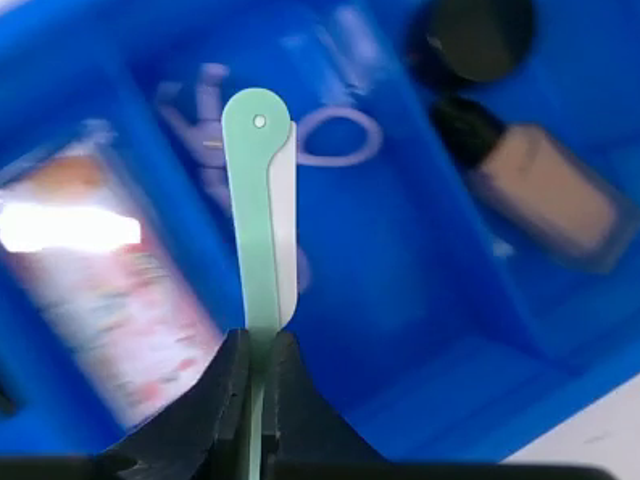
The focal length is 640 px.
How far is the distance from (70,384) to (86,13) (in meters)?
0.136

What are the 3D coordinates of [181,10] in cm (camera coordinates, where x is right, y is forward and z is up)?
(-5.1, 23.3, 8.4)

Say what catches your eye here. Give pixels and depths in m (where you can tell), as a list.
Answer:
- clear pinkish packet [105,285]
- round black pot [479,23]: 0.253 m
- blue bin [516,414]: 0.213 m
- mint-green stick [261,213]: 0.138 m

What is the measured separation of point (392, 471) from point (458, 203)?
0.679 ft

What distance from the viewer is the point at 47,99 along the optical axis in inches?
9.31

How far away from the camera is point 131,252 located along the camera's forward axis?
0.820ft

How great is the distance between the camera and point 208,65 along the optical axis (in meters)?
0.265

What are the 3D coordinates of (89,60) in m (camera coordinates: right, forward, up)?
(-0.082, 0.223, 0.064)

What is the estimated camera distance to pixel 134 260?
25.0 cm

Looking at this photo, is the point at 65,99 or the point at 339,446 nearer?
the point at 339,446

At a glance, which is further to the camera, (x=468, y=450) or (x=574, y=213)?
(x=574, y=213)

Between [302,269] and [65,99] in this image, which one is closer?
[65,99]

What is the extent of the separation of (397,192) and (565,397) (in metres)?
0.110

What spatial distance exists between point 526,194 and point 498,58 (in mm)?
55

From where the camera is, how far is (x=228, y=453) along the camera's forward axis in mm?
77

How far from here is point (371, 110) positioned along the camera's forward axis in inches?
10.42

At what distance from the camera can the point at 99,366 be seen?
0.250m

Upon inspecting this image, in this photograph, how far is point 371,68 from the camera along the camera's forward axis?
24.0cm
